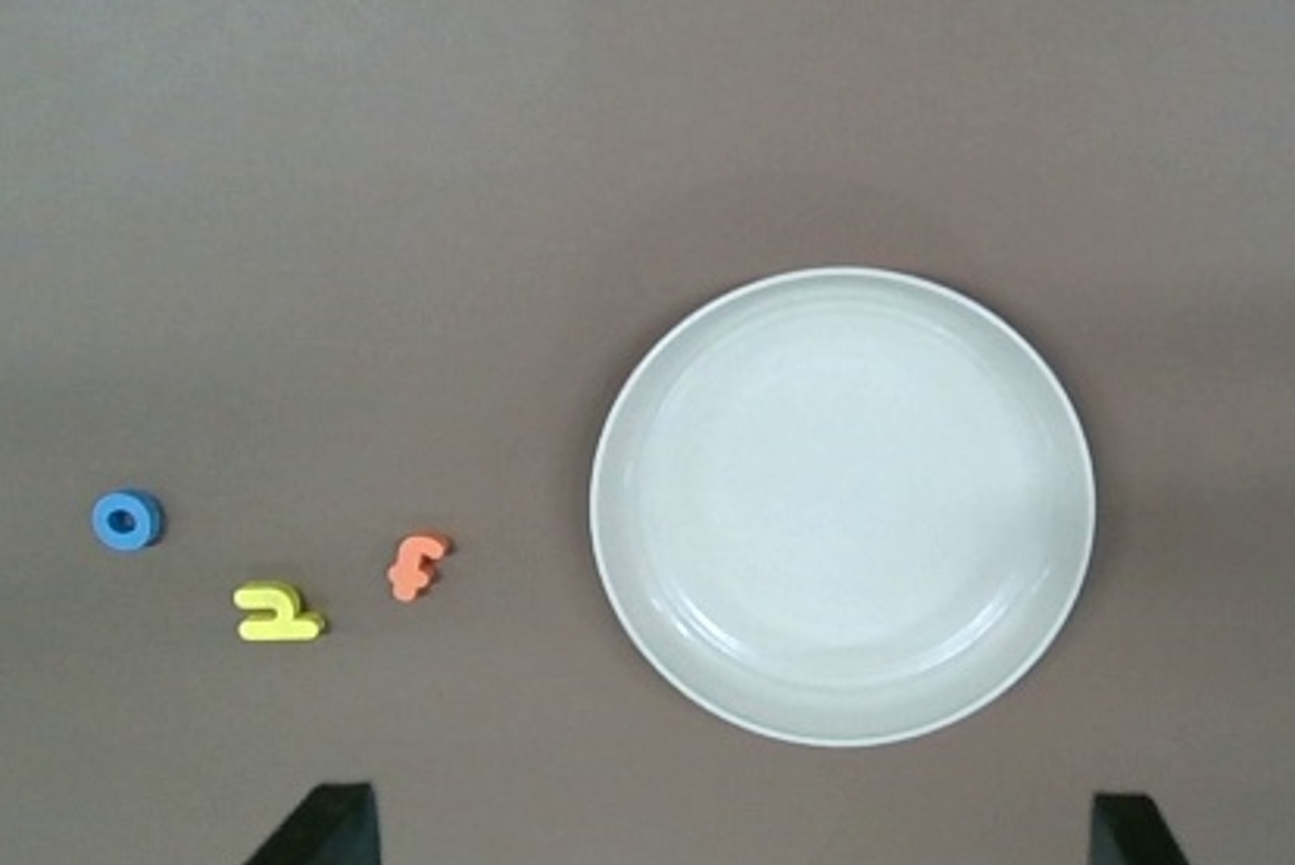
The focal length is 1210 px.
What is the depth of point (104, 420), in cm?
49.3
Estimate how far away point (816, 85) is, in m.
0.46
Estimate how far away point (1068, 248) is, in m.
0.47
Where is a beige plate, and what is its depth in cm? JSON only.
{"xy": [844, 507], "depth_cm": 49.6}
